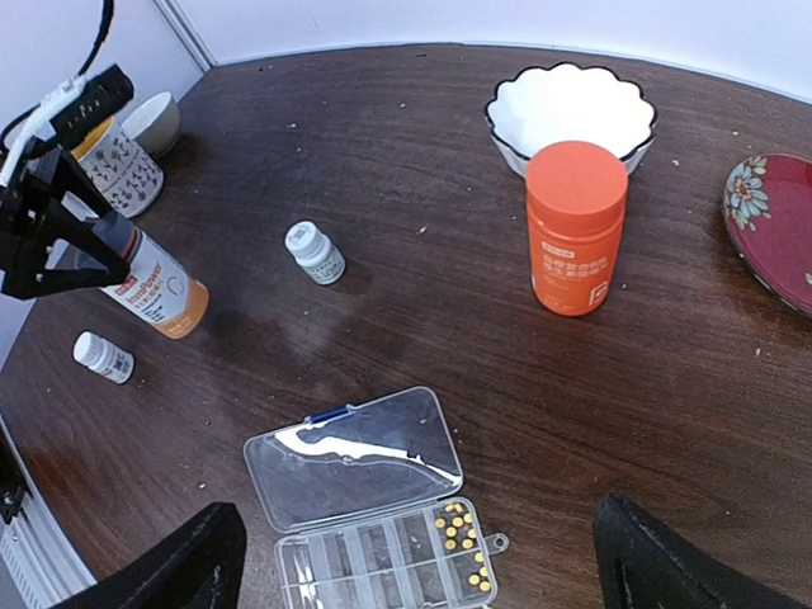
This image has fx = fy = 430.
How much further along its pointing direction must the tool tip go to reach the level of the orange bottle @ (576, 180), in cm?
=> 13.7 cm
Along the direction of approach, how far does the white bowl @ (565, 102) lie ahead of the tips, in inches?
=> 12.5 in
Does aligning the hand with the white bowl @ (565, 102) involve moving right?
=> yes
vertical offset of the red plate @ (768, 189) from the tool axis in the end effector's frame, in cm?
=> up: 6.7 cm
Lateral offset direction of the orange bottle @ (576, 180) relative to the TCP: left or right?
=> right
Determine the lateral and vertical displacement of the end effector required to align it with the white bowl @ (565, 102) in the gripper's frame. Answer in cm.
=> right: 13.3 cm and up: 11.3 cm
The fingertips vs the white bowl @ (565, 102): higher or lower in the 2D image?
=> lower
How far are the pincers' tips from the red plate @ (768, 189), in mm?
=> 363 mm
